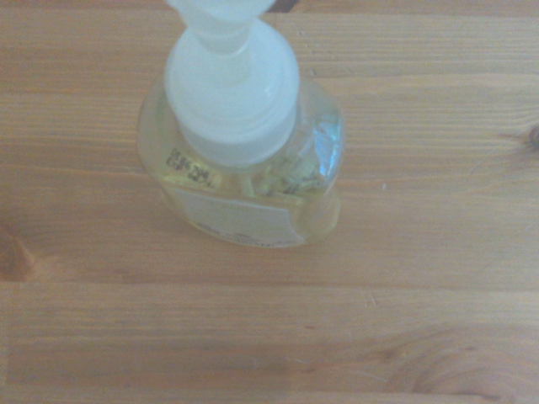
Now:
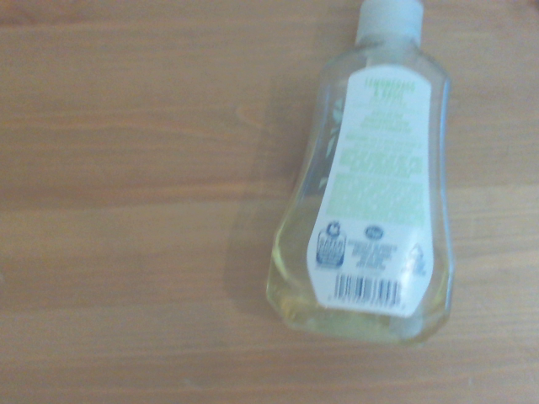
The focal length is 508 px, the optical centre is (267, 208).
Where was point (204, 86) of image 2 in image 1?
out of view
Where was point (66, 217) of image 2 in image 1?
[39, 13]
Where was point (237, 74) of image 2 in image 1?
out of view
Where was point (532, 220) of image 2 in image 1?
[454, 45]
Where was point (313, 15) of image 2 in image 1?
out of view
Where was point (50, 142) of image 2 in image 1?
out of view
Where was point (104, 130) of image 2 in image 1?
out of view
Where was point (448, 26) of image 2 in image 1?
out of view
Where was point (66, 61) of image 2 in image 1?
out of view
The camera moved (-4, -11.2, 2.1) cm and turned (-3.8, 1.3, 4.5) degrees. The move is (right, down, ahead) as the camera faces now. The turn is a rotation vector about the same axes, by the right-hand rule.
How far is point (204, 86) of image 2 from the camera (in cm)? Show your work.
In image 1: out of view, so can't triangulate
Depth ≈ 24.0 cm
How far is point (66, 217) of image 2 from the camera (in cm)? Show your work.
In image 1: (39, 13)
Lens distortion: small
With the camera's turn undone = (39, 13) rotated by (3.8, -1.3, -4.5) degrees = (2, -9)
Parallax in y = -9 - 217 = -226 px
Pixels from centre = -9 - 208 = -217 px
Depth = (focal length * move down - pixels from centre * move ahead) / parallax = (508 * (-11.2) - (-217) * 2.1) / (-226) = (-5689.6 - (-455.7)) / (-226) = -5233.9 / (-226) = 23.2 cm
